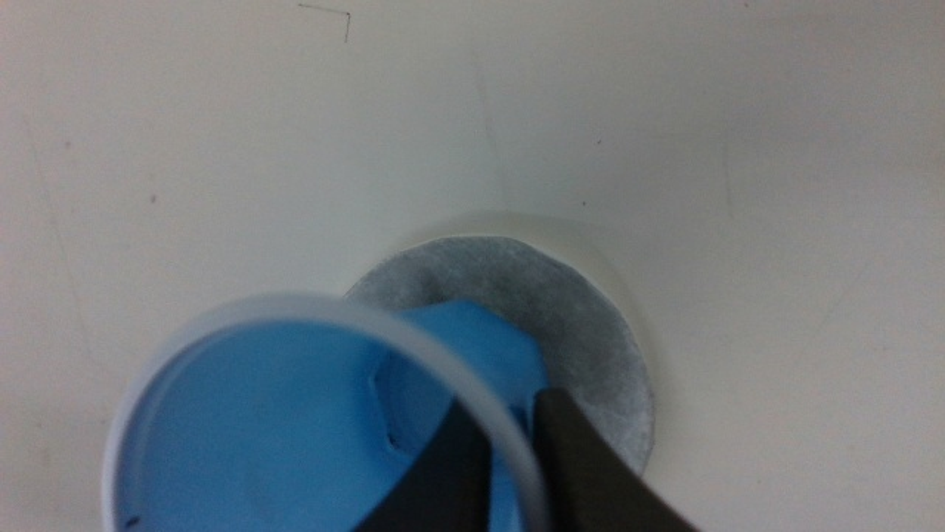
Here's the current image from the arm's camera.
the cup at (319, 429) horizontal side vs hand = left
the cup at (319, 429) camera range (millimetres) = 159
